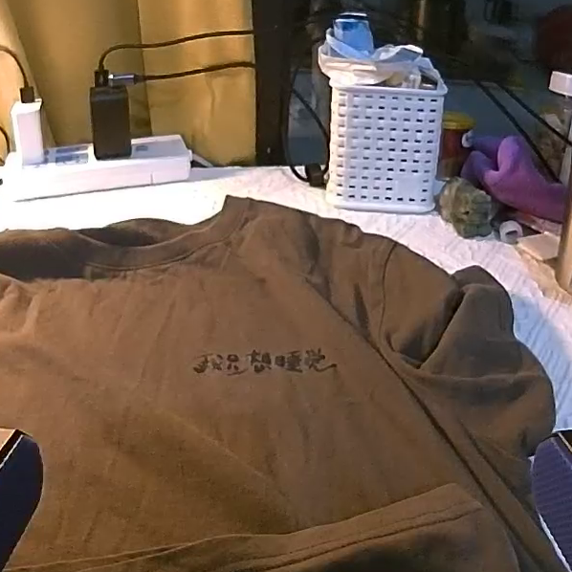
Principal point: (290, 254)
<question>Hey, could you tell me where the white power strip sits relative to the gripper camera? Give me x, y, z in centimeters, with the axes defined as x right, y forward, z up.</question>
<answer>(-12.9, 57.0, 10.3)</answer>
